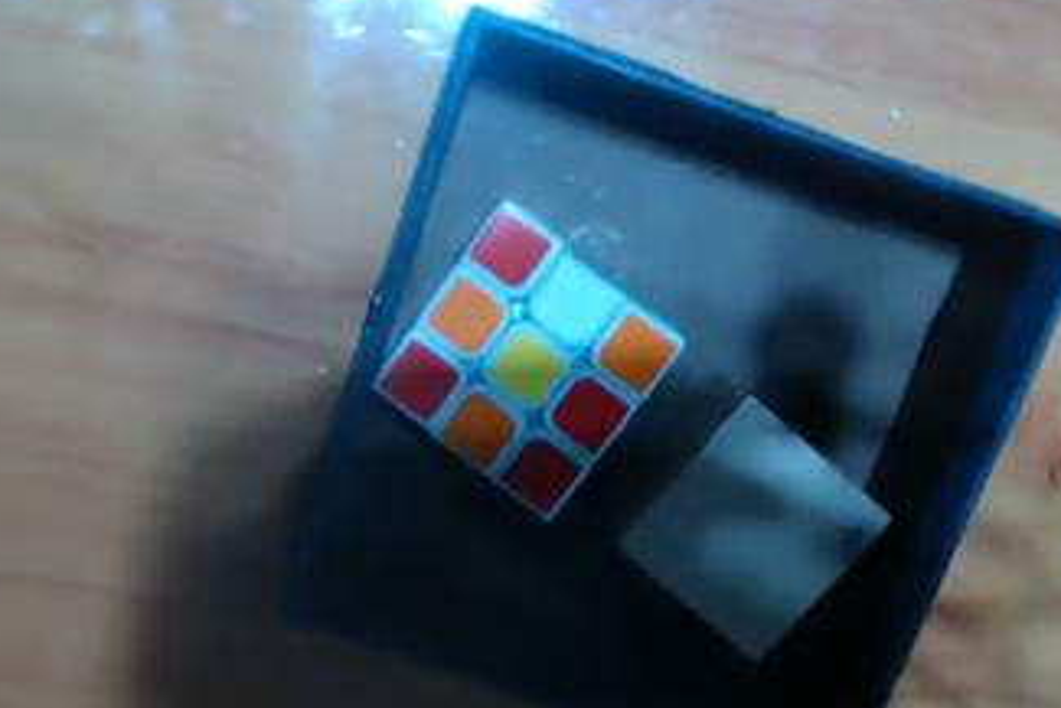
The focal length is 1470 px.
### For a two-finger grasp, how wide is the grey block at (765,520) in inches?
1.8 inches

### What's the straight distance from the grey block at (765,520) over to the multicoloured puzzle cube at (523,370) in inches?
2.8 inches

### how wide would u say the multicoloured puzzle cube at (523,370) is
I need it in inches.
2.1 inches

### Tell me the distance from the viewpoint to the grey block at (765,520). I need it in inches.
14.4 inches

### the depth at the multicoloured puzzle cube at (523,370) in inches?
13.7 inches

